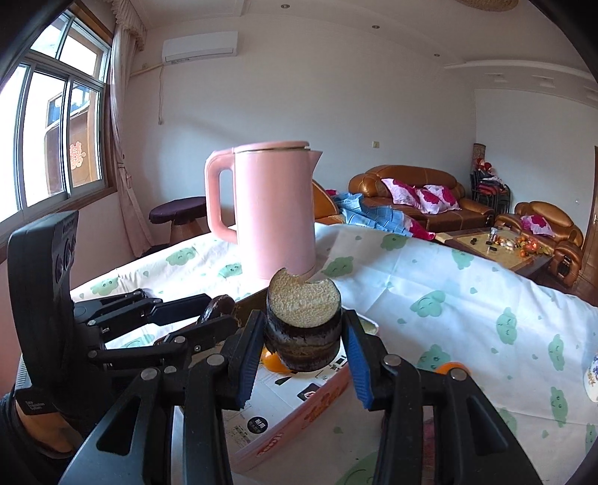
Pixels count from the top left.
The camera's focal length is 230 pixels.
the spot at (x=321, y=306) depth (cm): 11
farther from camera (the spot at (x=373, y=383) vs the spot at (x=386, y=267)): spot at (x=386, y=267)
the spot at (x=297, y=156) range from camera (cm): 31
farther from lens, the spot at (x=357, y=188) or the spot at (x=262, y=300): spot at (x=357, y=188)
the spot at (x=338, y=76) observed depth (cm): 207
